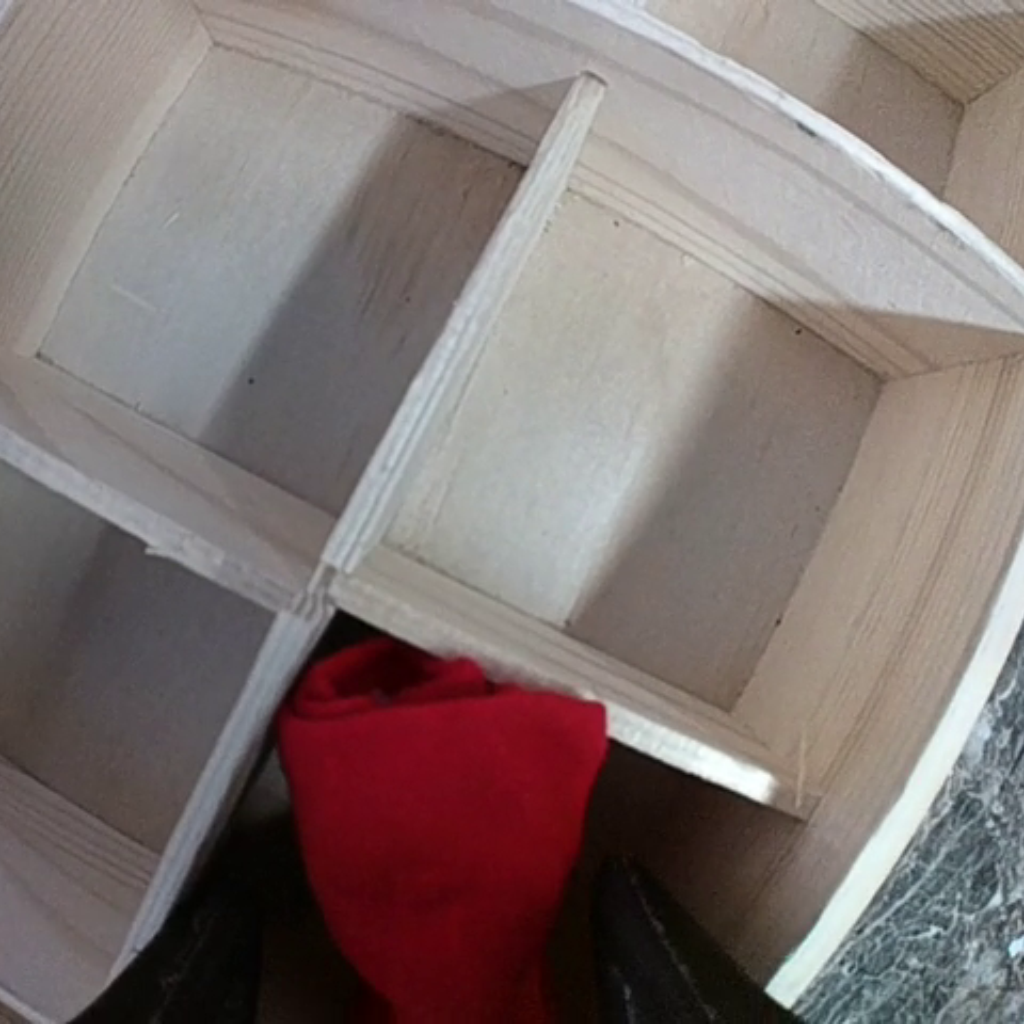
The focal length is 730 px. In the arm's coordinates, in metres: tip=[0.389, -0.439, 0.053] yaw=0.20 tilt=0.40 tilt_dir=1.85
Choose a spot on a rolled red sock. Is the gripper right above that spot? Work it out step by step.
Rolled red sock: pixel (438, 835)
Spot straight below the gripper: (424, 897)
Error right in the picture: about 0.002 m
Error up in the picture: about 0.018 m
Picture right, in the arm's axes = (cos(yaw), sin(yaw)) = (cos(0.20), sin(0.20)) = (0.980, 0.199)
Picture up, in the arm's axes = (-sin(yaw), cos(yaw)) = (-0.199, 0.980)
Move = error right * picture right + error up * picture up = 0.002 * (0.980, 0.199) + 0.018 * (-0.199, 0.980) = (-0.002, 0.018) m
Goal = tip + move = (0.389, -0.439) + (-0.002, 0.018) = (0.387, -0.421) m
Length of the move = sqrt((-0.002)^2 + 0.018^2) = 0.018 m
Lined up (within 0.02 m)? 0.018 < 0.02, so yes
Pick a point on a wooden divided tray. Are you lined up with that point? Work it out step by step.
Wooden divided tray: pixel (470, 340)
Spot straight below the gripper: (424, 897)
Error right in the picture: about 0.006 m
Error up in the picture: about 0.072 m
Picture right, in the arm's axes = (cos(yaw), sin(yaw)) = (cos(0.20), sin(0.20)) = (0.980, 0.199)
Picture up, in the arm's axes = (-sin(yaw), cos(yaw)) = (-0.199, 0.980)
Move = error right * picture right + error up * picture up = 0.006 * (0.980, 0.199) + 0.072 * (-0.199, 0.980) = (-0.008, 0.072) m
Goal = tip + move = (0.389, -0.439) + (-0.008, 0.072) = (0.381, -0.367) m
Length of the move = sqrt((-0.008)^2 + 0.072^2) = 0.072 m
Lined up (within 0.02 m)? 0.072 >= 0.02, so no
